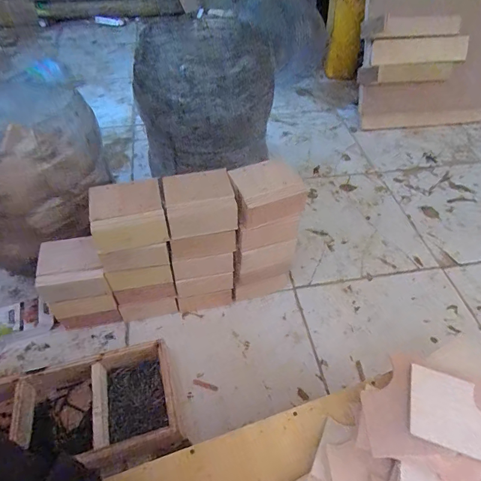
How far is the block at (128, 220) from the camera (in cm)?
47.3
